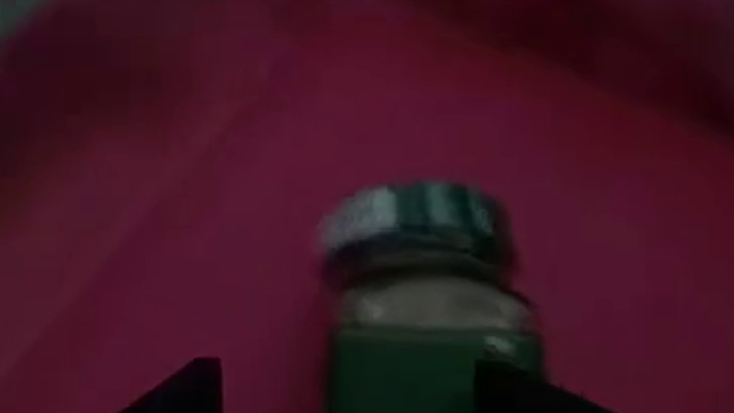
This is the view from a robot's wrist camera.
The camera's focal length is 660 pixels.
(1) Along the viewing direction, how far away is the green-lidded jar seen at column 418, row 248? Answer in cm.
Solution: around 13 centimeters
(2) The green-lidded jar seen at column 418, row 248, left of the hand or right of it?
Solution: right
